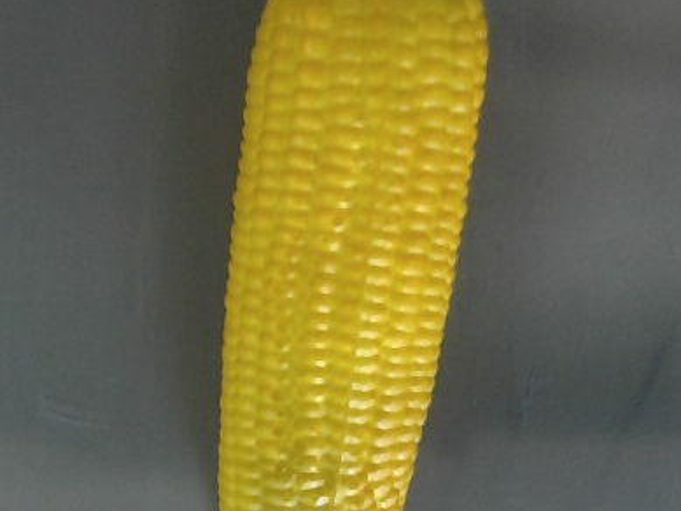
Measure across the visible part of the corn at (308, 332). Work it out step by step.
Physical span ~ 4.6 cm
Opposite edges: (226, 320), (438, 352)
Span in the image = sqrt((438 - 226)**2 + (352 - 320)**2) = 214 px
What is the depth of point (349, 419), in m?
0.168
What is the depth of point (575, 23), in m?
0.198
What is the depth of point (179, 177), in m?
0.206
